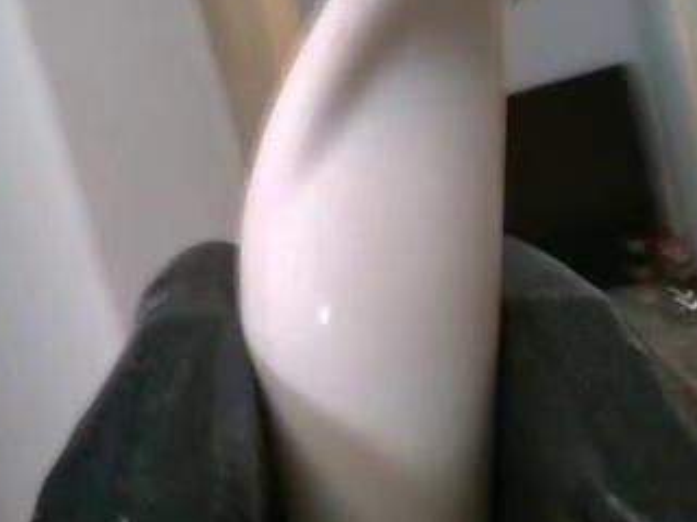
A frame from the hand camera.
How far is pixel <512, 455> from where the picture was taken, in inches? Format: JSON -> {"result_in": 2.7}
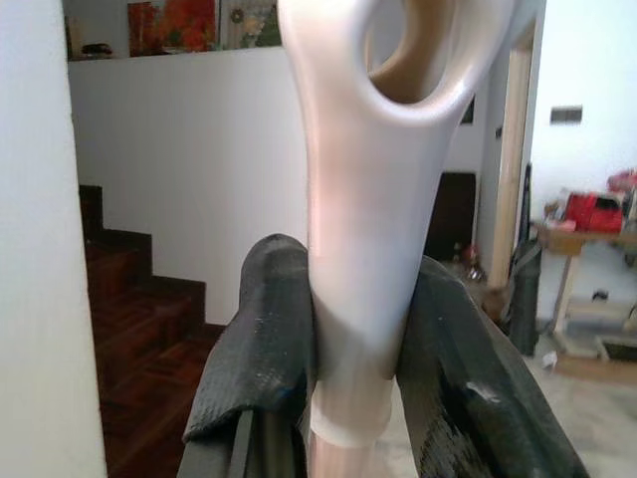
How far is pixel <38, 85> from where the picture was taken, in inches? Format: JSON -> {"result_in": 17.0}
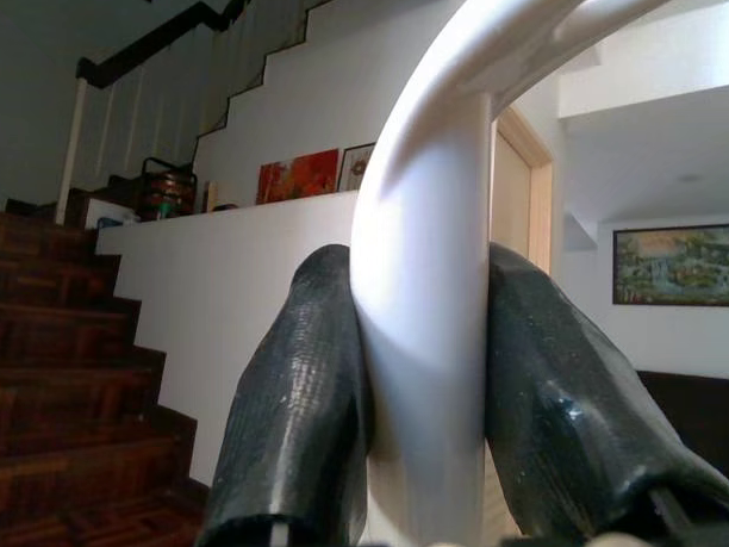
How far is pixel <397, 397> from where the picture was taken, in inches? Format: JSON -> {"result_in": 2.8}
